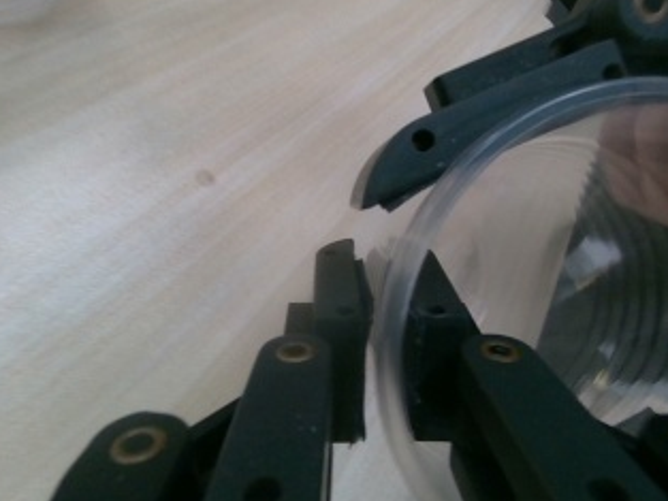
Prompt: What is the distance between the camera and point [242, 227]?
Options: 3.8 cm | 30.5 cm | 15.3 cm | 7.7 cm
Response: 15.3 cm

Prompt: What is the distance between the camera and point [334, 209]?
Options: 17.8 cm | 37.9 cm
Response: 17.8 cm

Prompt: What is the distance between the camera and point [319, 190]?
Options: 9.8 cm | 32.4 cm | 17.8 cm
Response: 17.8 cm

